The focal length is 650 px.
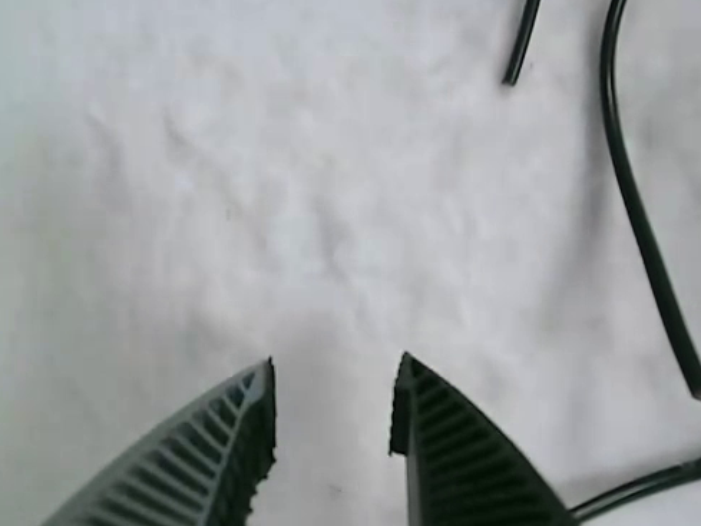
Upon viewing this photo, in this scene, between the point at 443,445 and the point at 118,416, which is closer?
the point at 443,445

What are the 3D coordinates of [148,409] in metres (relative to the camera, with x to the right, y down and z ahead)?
(-0.048, 0.035, 0.153)

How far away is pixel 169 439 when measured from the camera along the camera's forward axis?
103mm

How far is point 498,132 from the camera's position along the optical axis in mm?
144

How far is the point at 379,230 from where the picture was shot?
0.481ft

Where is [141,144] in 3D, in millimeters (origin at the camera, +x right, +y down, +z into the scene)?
(-51, -29, 157)

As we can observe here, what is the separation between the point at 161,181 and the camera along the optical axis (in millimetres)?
156

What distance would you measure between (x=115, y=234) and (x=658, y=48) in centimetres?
12.8

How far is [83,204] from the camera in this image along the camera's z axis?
0.521ft

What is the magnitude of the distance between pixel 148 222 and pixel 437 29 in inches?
3.19

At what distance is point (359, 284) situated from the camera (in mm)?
147

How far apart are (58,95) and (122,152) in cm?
2.4

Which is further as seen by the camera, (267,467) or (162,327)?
(162,327)

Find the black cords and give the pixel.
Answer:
[631, 191]

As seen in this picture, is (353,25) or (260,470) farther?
(353,25)

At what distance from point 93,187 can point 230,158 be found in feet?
0.12

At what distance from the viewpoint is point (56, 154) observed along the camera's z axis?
0.16 metres

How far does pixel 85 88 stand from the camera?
0.16 metres
